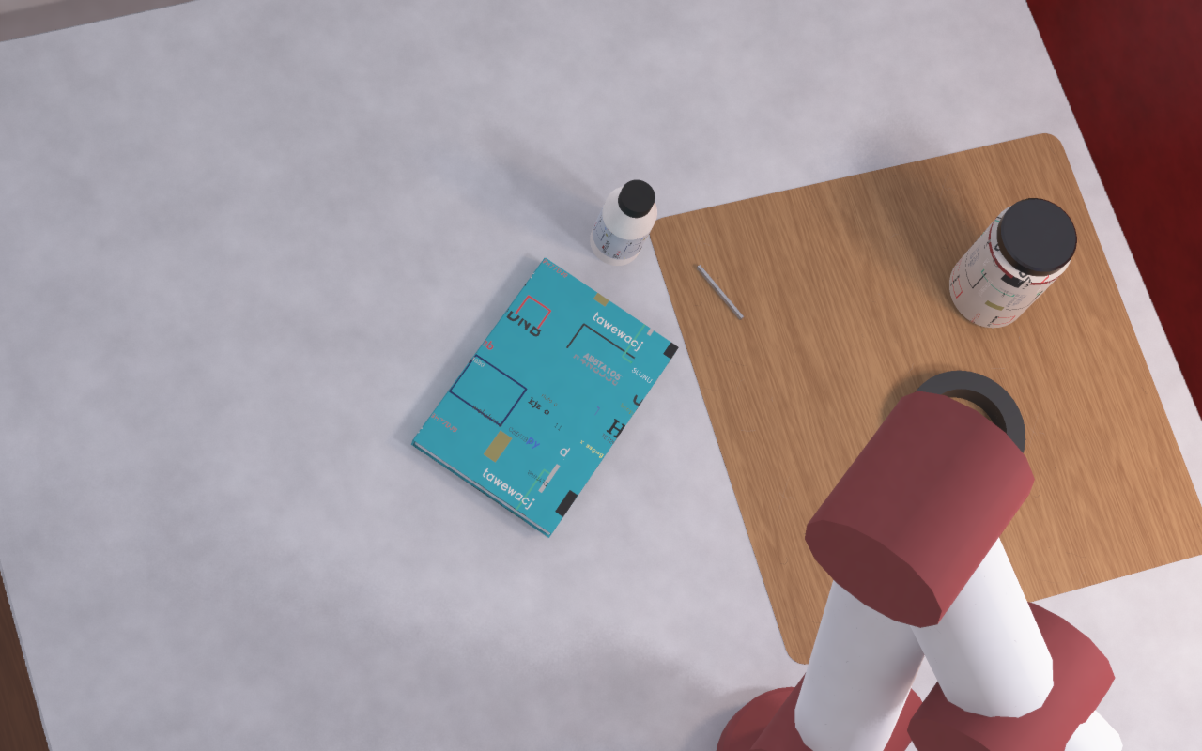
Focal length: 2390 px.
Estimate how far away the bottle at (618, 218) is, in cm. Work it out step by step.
Actual span ≈ 4.5 cm
Opposite edges: (601, 210), (648, 233)
Span in pixels = √((648 − 601)² + (233 − 210)²) = 52 px
Depth = focal length × actual span / span in pixels = 2390 × 4.5 / 52 = 206.8 cm
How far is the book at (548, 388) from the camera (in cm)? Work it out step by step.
Actual span ≈ 20.9 cm
Opposite edges: (479, 490), (609, 300)
Span in pixels = √((609 − 479)² + (490 − 300)²) = 230 px
Depth = focal length × actual span / span in pixels = 2390 × 20.9 / 230 = 217.2 cm
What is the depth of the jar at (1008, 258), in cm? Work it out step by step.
Actual span ≈ 7.2 cm
Opposite edges: (983, 233), (1042, 292)
Span in pixels = √((1042 − 983)² + (292 − 233)²) = 83 px
Depth = focal length × actual span / span in pixels = 2390 × 7.2 / 83 = 207.3 cm
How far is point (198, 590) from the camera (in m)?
1.958
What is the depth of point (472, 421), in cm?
203.4
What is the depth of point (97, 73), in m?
2.090
